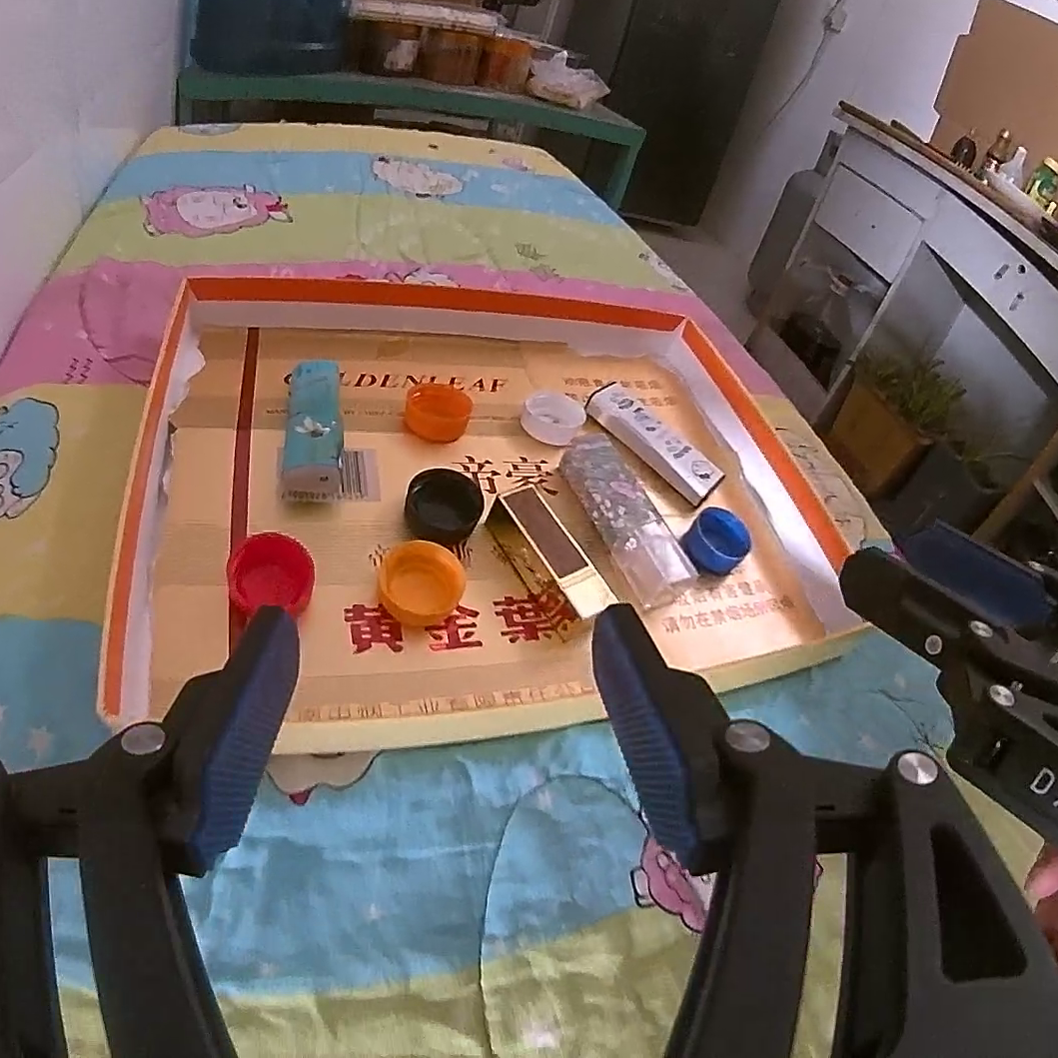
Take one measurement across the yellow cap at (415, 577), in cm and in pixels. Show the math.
True span ≈ 3.1 cm
Edges: (389, 550), (451, 613)
Span in the image = √((451 - 389)² + (613 - 550)²) = 88 px
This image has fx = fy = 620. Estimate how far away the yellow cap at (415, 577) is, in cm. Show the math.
Distance = focal length × true span / span in the image = 620 × 3.1 / 88 = 21.8 cm
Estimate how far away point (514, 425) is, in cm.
29.3
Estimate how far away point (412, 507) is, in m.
0.232
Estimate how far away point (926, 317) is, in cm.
110.8
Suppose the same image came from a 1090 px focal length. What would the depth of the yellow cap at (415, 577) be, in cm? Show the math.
Distance = focal length × true span / span in the image = 1090 × 3.1 / 88 = 38.4 cm
